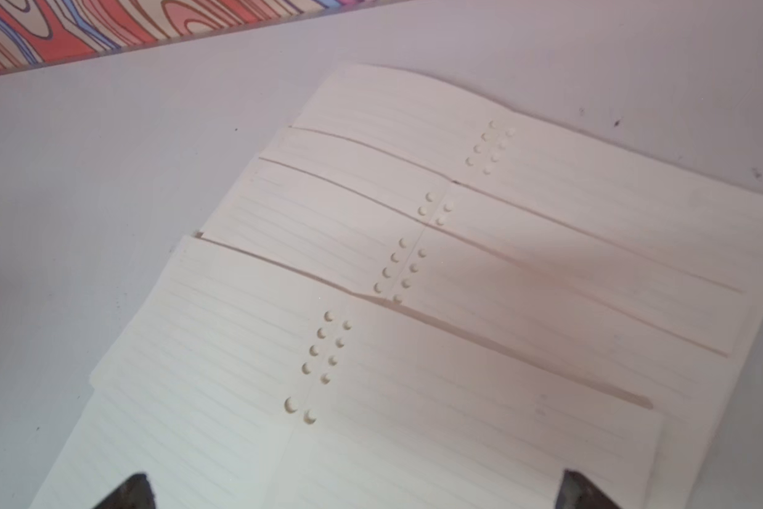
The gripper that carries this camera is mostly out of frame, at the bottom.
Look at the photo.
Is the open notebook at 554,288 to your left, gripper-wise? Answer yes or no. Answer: no
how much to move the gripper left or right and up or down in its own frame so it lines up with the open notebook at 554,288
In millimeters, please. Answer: right 101 / down 22
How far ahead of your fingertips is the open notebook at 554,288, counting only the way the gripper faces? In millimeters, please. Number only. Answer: 128
